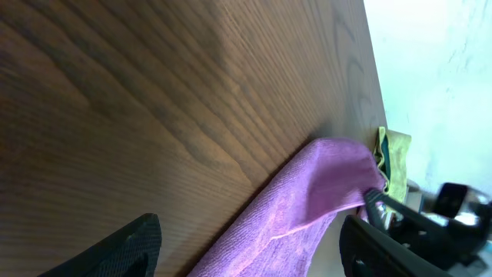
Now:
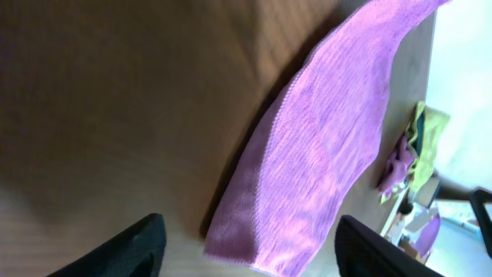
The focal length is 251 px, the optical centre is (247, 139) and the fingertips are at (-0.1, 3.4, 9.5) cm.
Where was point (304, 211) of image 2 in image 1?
[271, 273]
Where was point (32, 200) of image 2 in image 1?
out of view
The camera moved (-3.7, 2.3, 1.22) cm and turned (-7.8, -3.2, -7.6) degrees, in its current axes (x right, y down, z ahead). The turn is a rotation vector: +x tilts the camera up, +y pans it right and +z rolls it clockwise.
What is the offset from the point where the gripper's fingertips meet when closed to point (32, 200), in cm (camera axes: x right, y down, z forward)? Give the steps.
In image 1: out of view, so can't triangulate
Depth ≈ 9.7 cm
Right of the camera ≈ -8.5 cm
Down from the camera ≈ 2.4 cm
From the fingertips = (right, down, depth) − fingertips = (-8.5, 2.4, 9.7) − (-0.1, 3.4, 9.5) = (-8.4, -1.0, 0.2) cm
Between the fingers? no
